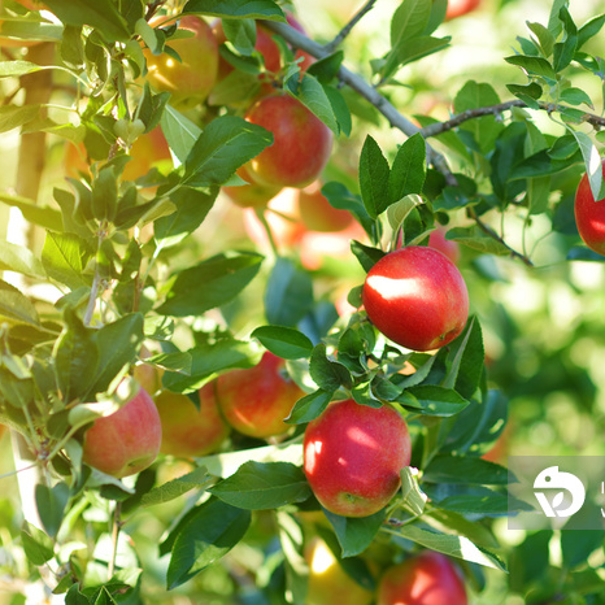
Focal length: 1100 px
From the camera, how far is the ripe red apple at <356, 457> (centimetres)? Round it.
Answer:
About 73 cm from the camera.
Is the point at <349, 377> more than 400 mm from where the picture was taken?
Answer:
yes
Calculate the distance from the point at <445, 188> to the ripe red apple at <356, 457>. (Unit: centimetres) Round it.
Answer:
Roughly 23 cm.
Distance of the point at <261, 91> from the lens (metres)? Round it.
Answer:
The camera is 0.90 m from the point at <261, 91>.
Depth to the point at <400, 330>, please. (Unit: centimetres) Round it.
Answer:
About 72 cm.
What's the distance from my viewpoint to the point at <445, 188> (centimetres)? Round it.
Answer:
Maybe 83 cm.
